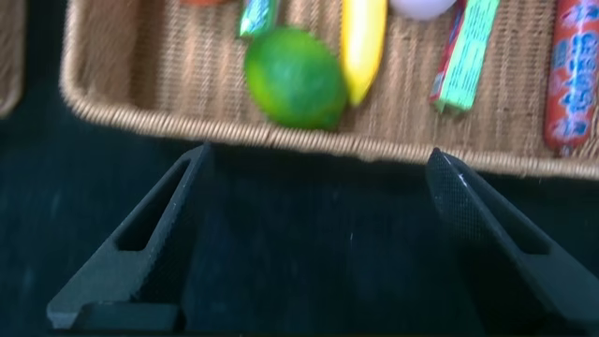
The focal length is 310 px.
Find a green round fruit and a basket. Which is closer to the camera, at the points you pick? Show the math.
Green round fruit: at (294, 75), depth ≈ 19.2 cm
Basket: at (153, 80), depth ≈ 25.2 cm
Compare the depths: 19.2 < 25.2
Closer to the camera: green round fruit
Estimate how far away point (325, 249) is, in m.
0.263
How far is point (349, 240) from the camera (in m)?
0.264
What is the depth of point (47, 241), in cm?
25.5
